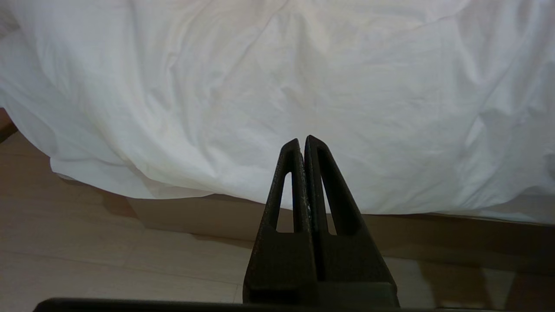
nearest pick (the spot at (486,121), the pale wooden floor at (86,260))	The spot at (486,121)
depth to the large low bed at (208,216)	761 millimetres
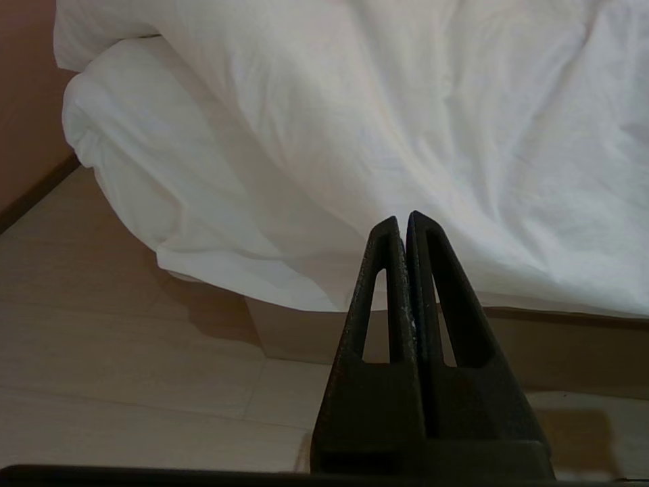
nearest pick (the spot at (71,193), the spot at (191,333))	The spot at (191,333)
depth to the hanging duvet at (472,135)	351 millimetres
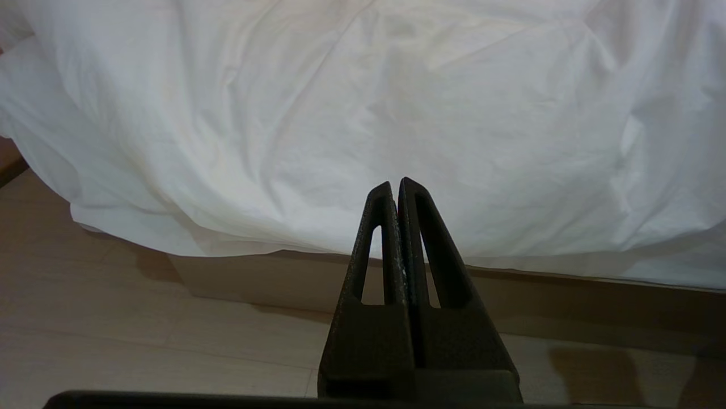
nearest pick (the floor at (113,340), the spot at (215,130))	The spot at (215,130)
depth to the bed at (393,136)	374 millimetres
